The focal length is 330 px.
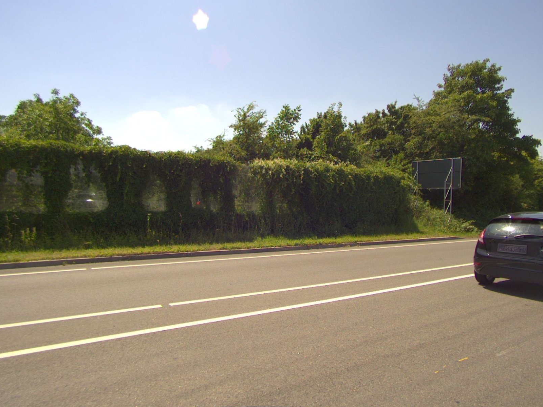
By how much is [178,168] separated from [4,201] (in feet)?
17.7

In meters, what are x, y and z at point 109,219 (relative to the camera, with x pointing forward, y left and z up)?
(10.97, 5.44, -0.52)

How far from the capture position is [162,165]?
12.1 metres

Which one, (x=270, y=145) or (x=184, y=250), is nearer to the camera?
(x=184, y=250)

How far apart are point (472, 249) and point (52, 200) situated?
11317 mm

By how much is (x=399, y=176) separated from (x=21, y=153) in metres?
16.7

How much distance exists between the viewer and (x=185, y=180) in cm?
1236

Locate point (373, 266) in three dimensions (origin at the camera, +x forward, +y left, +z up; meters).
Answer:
(8.18, -2.44, -1.46)

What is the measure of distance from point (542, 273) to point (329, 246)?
6.96 metres

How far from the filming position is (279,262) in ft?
27.3

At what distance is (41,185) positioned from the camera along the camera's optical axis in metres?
10.2

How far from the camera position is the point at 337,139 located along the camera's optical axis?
68.8ft

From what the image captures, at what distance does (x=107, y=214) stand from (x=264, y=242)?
532cm

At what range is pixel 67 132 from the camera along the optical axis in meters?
26.4

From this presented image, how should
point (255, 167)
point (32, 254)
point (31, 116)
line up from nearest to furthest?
point (32, 254)
point (255, 167)
point (31, 116)

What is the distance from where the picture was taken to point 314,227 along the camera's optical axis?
1491 centimetres

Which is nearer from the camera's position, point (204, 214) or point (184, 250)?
point (184, 250)

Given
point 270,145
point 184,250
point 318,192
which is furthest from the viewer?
point 270,145

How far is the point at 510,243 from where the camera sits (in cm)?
529

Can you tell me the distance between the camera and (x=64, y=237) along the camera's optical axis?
9908mm

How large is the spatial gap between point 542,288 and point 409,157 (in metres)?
23.3

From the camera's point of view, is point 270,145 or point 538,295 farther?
point 270,145

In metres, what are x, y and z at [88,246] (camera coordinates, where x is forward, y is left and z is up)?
(9.18, 5.15, -1.15)
